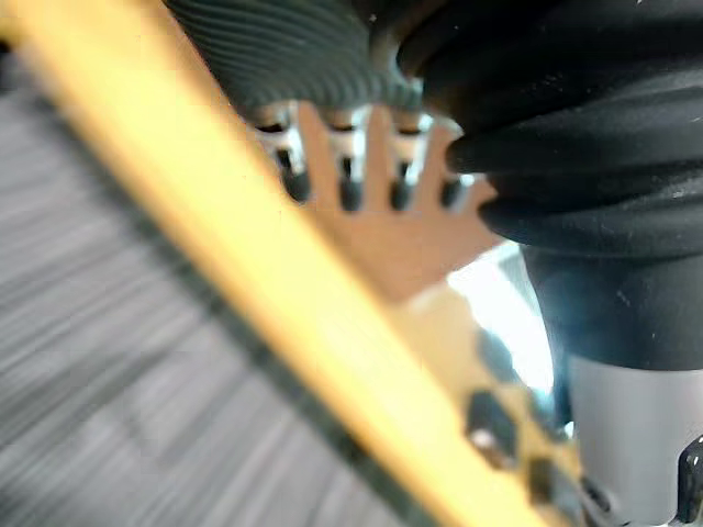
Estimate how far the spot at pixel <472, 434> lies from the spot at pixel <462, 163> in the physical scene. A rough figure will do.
Approximately 0.58 m
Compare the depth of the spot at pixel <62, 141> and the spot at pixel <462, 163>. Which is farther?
The spot at pixel <62, 141>
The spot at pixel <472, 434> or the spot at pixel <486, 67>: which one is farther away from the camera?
The spot at pixel <472, 434>
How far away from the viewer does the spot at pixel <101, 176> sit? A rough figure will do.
Approximately 0.51 m
